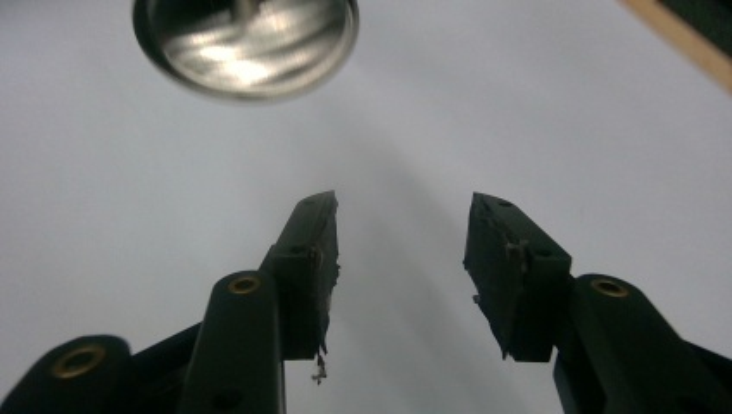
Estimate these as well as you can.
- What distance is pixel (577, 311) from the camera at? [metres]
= 0.066
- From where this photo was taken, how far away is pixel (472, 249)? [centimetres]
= 10.0
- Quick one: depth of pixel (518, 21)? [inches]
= 11.2
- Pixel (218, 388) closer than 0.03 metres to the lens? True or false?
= False
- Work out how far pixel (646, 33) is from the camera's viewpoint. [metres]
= 0.297
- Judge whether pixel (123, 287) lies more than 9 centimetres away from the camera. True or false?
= True
